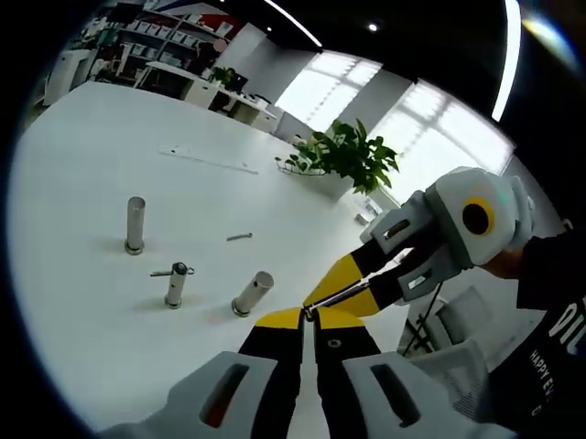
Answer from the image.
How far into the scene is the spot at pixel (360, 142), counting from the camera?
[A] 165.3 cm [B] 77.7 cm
B

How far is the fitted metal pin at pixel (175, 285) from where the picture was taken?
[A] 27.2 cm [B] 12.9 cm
B

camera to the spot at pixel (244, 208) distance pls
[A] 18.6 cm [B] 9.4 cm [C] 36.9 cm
C

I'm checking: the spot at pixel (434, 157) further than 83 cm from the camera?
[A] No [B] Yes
B

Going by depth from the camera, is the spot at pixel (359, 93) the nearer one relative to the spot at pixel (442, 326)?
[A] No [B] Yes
A

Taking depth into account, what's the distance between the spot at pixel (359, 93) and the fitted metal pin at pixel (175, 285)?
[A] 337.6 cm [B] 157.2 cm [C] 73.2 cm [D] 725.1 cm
A

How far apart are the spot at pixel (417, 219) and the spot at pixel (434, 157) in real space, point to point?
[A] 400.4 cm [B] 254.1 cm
B

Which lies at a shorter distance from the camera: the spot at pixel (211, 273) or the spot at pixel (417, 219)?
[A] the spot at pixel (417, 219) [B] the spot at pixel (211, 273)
A

